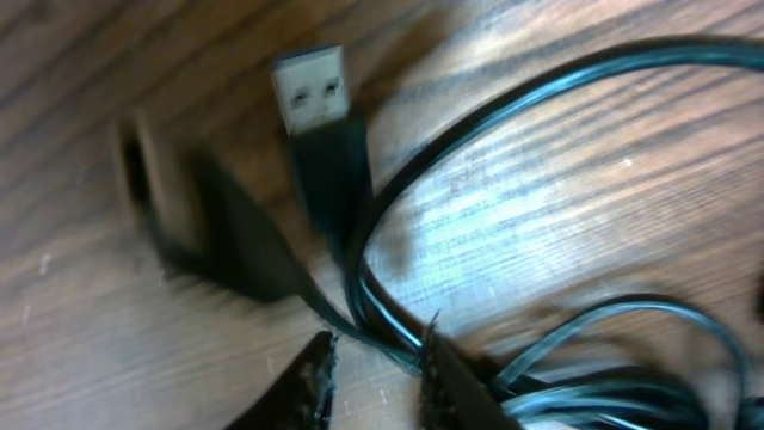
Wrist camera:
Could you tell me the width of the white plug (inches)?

0.5 inches

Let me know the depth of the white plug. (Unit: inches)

3.0 inches

